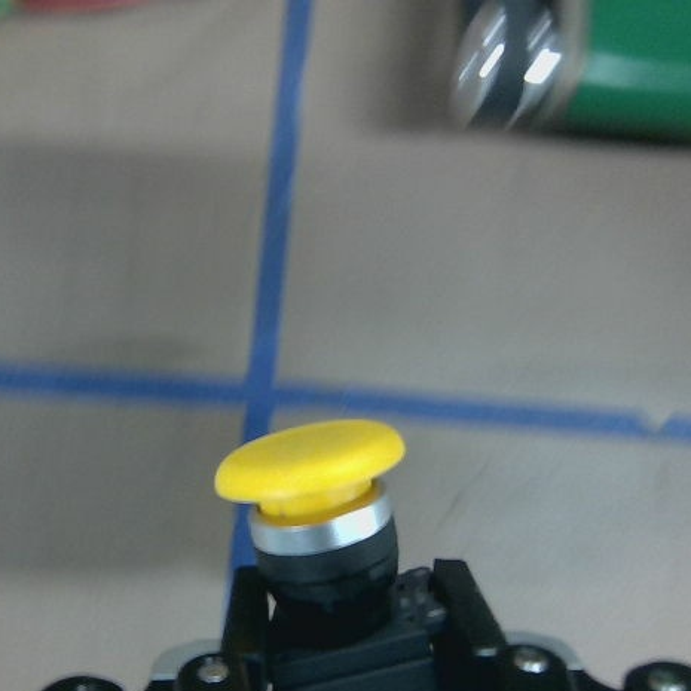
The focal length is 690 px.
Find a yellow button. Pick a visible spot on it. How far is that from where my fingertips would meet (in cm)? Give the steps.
Where the fingertips would meet: at (348, 606), depth ≈ 16.0 cm
Yellow button: at (309, 471), depth ≈ 13.9 cm
Ahead = object depth - fingertip depth = 13.9 - 16.0 = -2.1 cm
Right of the fingertips ≈ -0.9 cm
Down from the fingertips ≈ -3.5 cm
Straight-line distance = sqrt(ahead^2 + right^2 + down^2) = sqrt((-2.1)^2 + (-0.9)^2 + (-3.5)^2) = 4.2 cm
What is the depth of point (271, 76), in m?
0.257
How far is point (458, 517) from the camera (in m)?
0.265
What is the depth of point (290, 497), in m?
0.139
